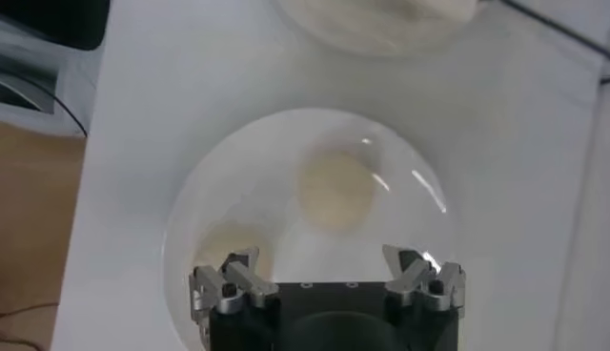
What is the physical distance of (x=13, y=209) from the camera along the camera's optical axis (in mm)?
994

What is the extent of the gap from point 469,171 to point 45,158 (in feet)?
4.006

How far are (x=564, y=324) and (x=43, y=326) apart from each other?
1.385m

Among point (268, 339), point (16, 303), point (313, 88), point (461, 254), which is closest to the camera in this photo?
point (268, 339)

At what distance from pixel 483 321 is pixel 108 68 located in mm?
515

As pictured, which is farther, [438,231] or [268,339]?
[438,231]

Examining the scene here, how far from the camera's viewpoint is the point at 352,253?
35.3cm

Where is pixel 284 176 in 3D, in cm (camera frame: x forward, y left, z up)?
(33.2, 2.4, 0.5)

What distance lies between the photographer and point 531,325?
15.89 inches

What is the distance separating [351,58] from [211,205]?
0.219 m

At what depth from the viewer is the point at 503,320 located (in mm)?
396

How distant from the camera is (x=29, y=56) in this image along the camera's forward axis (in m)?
0.748

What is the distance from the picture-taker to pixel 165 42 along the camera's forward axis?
315mm

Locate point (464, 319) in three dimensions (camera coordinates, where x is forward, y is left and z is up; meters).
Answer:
(0.385, -0.194, -0.170)

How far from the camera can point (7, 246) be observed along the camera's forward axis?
995 mm

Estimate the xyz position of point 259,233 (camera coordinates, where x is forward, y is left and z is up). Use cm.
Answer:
(33.3, 5.0, -5.5)

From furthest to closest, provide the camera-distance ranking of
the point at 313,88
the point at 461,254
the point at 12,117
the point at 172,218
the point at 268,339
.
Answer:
the point at 12,117
the point at 461,254
the point at 313,88
the point at 172,218
the point at 268,339

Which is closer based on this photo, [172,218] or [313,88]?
[172,218]

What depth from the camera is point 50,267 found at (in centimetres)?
102.0

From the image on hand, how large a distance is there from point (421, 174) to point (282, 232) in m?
0.163

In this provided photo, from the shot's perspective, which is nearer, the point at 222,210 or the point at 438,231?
the point at 222,210

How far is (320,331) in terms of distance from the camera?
130mm

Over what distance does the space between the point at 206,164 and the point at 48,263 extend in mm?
1076
